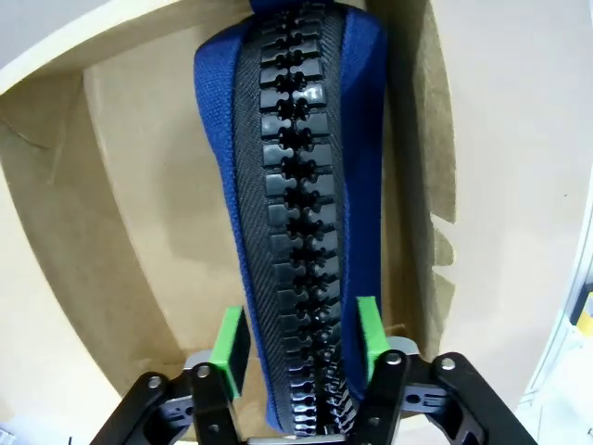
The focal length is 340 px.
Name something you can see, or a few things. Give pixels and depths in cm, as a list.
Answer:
- brown cardboard box (121, 233): 20.4 cm
- navy zippered pouch (296, 185): 8.9 cm

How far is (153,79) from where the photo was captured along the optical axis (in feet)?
0.560

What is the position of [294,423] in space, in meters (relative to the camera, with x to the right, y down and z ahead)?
(-0.001, 0.082, 0.124)

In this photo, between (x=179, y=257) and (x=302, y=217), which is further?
(x=179, y=257)

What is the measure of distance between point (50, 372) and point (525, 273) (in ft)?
1.150

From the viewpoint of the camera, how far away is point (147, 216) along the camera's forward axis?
0.206m

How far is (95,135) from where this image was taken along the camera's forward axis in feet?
0.603

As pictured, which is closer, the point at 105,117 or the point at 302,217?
the point at 302,217

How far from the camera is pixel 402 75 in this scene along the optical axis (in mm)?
131

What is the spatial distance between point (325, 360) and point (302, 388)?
1.7 centimetres

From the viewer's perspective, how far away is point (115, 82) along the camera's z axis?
0.559ft

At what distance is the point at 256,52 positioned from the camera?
0.085 meters

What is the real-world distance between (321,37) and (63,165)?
0.153 metres

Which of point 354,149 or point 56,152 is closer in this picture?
point 354,149

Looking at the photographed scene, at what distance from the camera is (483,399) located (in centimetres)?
8.0

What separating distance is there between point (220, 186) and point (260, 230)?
0.113 meters

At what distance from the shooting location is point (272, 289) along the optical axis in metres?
0.100

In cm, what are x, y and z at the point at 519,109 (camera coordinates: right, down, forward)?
(14.4, -7.6, 17.6)
